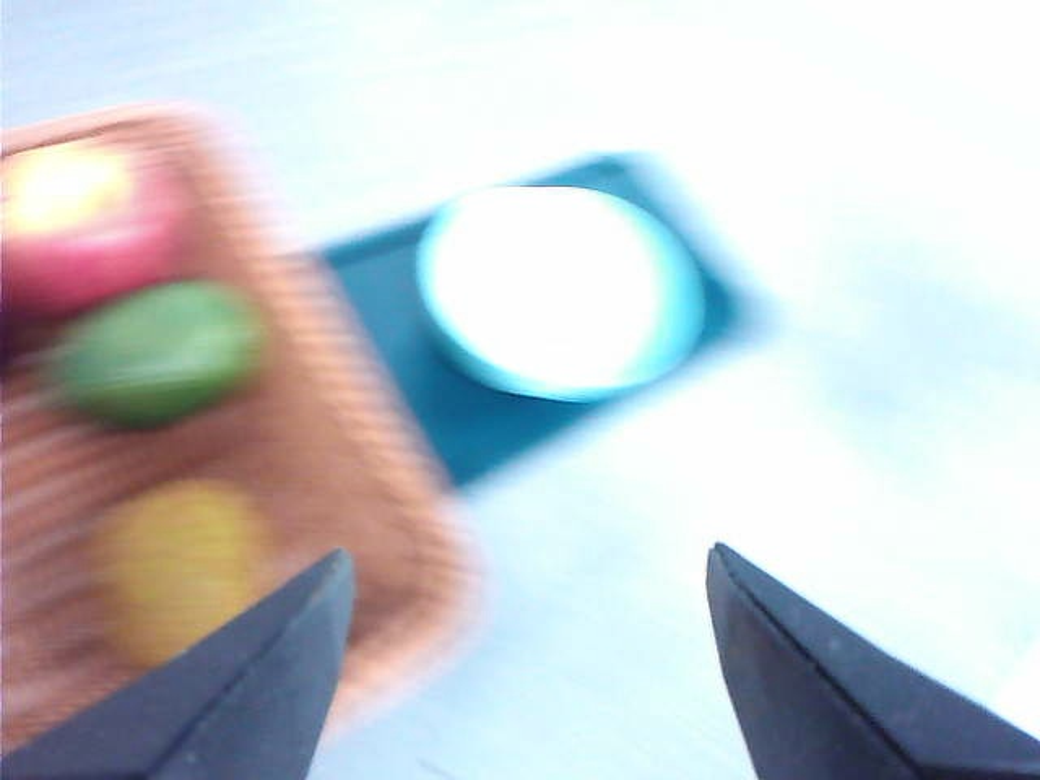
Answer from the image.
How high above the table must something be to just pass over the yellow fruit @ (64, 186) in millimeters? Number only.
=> 81
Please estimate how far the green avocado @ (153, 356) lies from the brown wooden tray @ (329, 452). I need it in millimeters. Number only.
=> 80
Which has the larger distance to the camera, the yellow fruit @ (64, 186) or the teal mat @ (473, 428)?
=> teal mat
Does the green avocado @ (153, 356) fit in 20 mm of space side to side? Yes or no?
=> No
